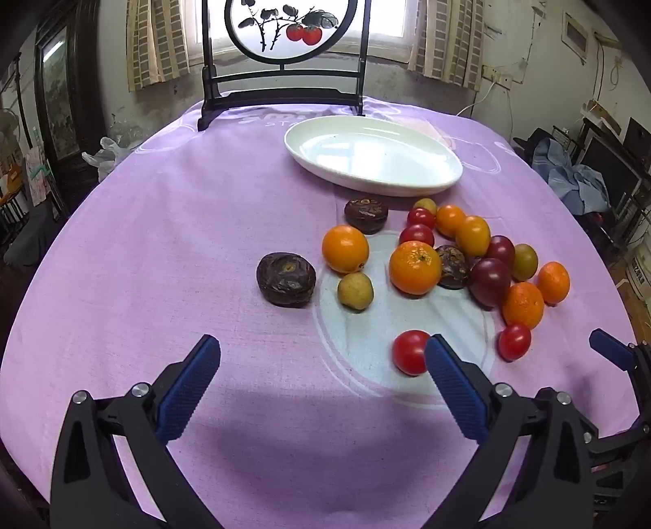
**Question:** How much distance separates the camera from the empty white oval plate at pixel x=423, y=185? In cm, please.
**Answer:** 23.8 centimeters.

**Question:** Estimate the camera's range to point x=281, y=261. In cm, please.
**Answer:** 18.5 centimeters.

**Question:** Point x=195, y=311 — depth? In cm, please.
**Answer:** 17.7 centimeters.

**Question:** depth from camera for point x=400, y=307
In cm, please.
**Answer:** 18.9 centimeters.

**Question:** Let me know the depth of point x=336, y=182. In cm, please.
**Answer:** 26.1 centimeters.

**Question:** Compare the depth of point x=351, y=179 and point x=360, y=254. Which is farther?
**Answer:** Point x=351, y=179.

